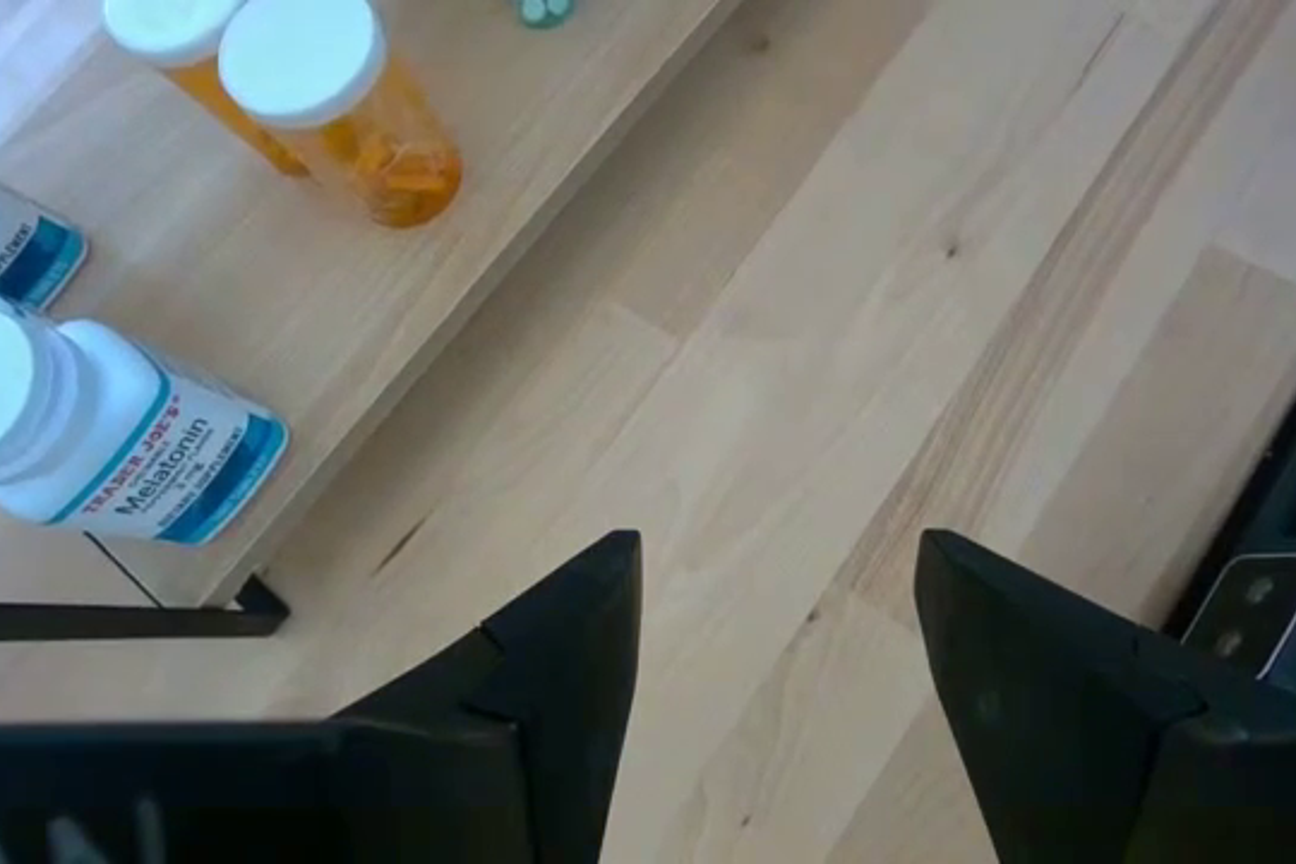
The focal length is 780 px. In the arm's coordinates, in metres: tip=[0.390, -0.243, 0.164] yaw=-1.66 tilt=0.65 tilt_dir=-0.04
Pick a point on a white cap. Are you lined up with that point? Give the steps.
White cap: pixel (306, 49)
Going straight down, the gripper lands at: (756, 635)
Error right in the picture ≈ -0.121 m
Error up in the picture ≈ 0.149 m
Picture right, in the arm's axes = (cos(yaw), sin(yaw)) = (cos(-1.66), sin(-1.66)) = (-0.089, -0.996)
Picture up, in the arm's axes = (-sin(yaw), cos(yaw)) = (0.996, -0.089)
Move = error right × picture right + error up × picture up = -0.121 × (-0.089, -0.996) + 0.149 × (0.996, -0.089) = (0.159, 0.107) m
Target = tip + move = (0.390, -0.243) + (0.159, 0.107) = (0.549, -0.136) m
Length of the move = √(0.159² + 0.107²) = 0.192 m
Lined up (within 0.02 m)? 0.192 ≥ 0.02, so no
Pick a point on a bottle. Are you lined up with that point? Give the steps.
Bottle: pixel (104, 442)
Going straight down, the gripper lands at: (756, 635)
Error right in the picture ≈ -0.163 m
Error up in the picture ≈ 0.043 m
Picture right, in the arm's axes = (cos(yaw), sin(yaw)) = (cos(-1.66), sin(-1.66)) = (-0.089, -0.996)
Picture up, in the arm's axes = (-sin(yaw), cos(yaw)) = (0.996, -0.089)
Move = error right × picture right + error up × picture up = -0.163 × (-0.089, -0.996) + 0.043 × (0.996, -0.089) = (0.057, 0.159) m
Target = tip + move = (0.390, -0.243) + (0.057, 0.159) = (0.447, -0.084) m
Length of the move = √(0.057² + 0.159²) = 0.169 m
Lined up (within 0.02 m)? 0.169 ≥ 0.02, so no
